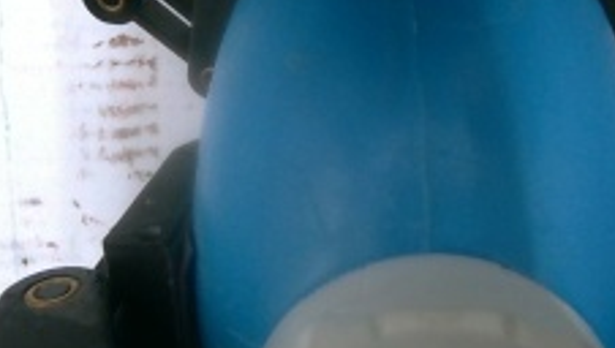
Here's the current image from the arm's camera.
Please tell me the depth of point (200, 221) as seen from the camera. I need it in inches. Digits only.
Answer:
2.9
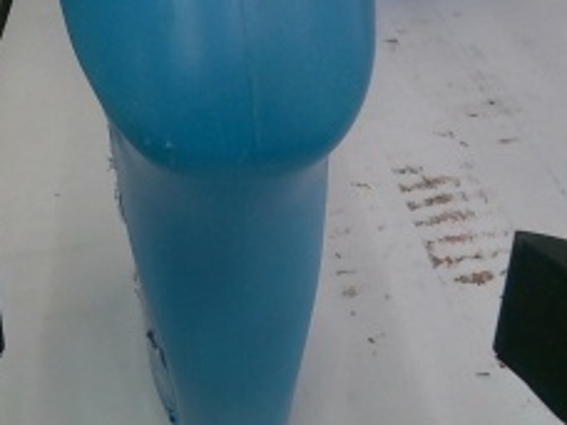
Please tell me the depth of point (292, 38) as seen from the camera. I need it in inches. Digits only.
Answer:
3.0
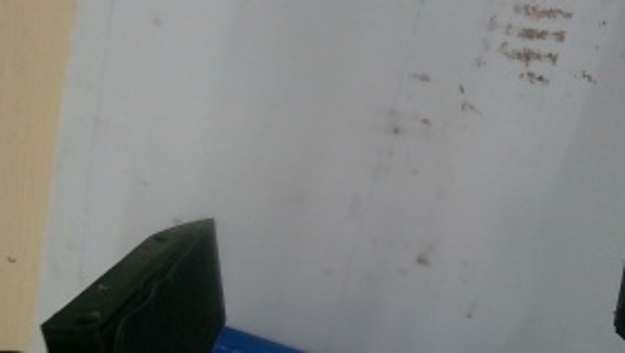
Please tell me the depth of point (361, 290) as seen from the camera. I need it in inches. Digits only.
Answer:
11.1
